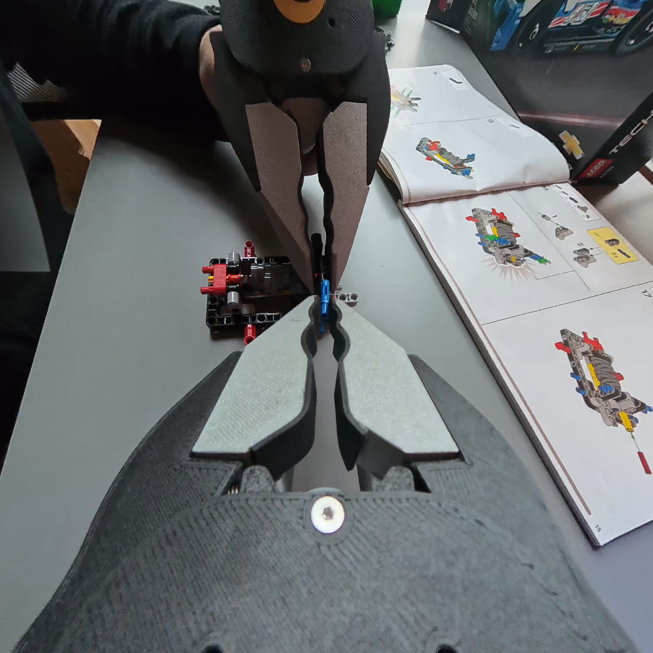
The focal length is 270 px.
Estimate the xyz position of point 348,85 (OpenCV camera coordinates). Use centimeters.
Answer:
(1.2, -12.6, 14.4)

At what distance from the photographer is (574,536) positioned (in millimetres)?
150

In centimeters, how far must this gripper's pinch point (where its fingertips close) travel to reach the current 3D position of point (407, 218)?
14.7

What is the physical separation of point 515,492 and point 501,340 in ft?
0.546

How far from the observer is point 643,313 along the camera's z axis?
0.217m

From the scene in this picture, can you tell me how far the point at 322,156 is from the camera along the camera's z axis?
0.149 m

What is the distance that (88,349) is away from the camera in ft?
0.580

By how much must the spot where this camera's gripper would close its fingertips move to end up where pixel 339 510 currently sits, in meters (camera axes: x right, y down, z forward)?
(0.003, 0.049, -0.101)

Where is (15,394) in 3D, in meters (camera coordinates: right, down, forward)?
(-0.225, 0.049, 0.199)

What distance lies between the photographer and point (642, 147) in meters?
0.260

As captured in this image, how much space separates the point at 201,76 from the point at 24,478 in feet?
0.843

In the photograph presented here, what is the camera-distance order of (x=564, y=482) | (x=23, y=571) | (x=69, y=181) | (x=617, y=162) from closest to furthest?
(x=23, y=571), (x=564, y=482), (x=617, y=162), (x=69, y=181)

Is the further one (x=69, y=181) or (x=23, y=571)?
(x=69, y=181)

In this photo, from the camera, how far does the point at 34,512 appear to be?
0.451 ft

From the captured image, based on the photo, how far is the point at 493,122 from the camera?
1.073 feet

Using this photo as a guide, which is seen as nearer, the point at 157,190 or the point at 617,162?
the point at 157,190

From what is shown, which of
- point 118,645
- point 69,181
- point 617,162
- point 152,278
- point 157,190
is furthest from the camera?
point 69,181

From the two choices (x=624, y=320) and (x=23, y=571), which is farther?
(x=624, y=320)

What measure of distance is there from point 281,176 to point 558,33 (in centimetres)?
39.3

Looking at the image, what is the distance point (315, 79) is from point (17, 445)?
25.3cm

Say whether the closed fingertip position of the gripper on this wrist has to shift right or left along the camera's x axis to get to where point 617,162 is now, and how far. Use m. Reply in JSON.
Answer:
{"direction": "right", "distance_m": 0.290}

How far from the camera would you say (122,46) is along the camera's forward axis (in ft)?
0.736

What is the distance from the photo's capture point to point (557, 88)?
0.300m

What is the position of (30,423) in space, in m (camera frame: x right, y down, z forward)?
(-0.168, 0.055, 0.155)

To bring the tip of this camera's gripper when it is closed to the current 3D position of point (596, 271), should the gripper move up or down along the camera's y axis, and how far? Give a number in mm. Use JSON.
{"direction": "up", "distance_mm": 32}

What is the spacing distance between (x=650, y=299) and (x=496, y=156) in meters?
0.190

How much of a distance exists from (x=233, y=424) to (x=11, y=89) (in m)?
0.318
